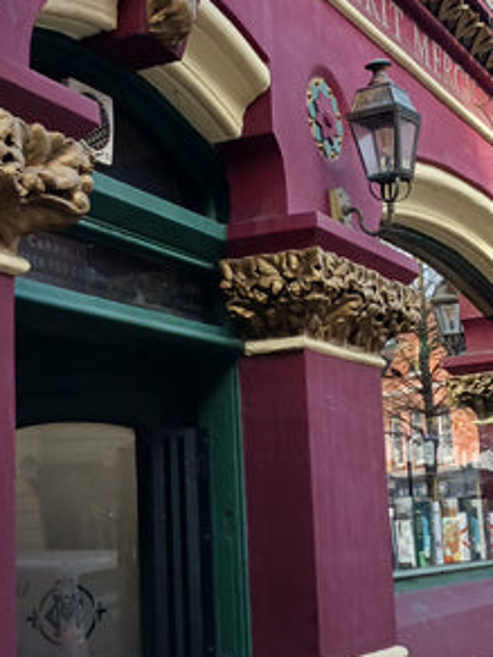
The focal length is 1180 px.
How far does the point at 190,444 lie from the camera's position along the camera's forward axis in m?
4.31

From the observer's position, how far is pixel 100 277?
3851mm

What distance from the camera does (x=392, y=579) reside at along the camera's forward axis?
4.87 meters

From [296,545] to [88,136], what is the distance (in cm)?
167

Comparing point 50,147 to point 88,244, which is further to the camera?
point 88,244

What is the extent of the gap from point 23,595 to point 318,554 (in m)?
1.09

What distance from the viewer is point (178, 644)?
4207mm

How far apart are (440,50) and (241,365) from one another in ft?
9.14

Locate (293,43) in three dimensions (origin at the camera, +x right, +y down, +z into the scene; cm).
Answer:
(19, -113, 469)

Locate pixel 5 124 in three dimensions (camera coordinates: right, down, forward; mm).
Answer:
(-554, -473, 2839)

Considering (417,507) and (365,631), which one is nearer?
(365,631)

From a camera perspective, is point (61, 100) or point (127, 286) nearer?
point (61, 100)

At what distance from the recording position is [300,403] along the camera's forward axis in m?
4.36

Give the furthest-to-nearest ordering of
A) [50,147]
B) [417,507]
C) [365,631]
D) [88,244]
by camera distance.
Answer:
[417,507]
[365,631]
[88,244]
[50,147]

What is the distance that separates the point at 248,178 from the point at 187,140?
0.89 ft

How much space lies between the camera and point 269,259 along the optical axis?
14.3 feet

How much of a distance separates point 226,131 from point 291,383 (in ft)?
3.14

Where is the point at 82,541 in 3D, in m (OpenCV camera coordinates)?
(-0.61, 0.80, 4.49)

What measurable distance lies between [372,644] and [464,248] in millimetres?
3051

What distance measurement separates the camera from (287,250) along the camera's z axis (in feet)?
14.3

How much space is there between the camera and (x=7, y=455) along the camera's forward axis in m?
2.88

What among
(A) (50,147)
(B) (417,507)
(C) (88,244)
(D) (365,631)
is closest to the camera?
(A) (50,147)

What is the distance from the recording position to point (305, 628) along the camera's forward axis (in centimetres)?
420
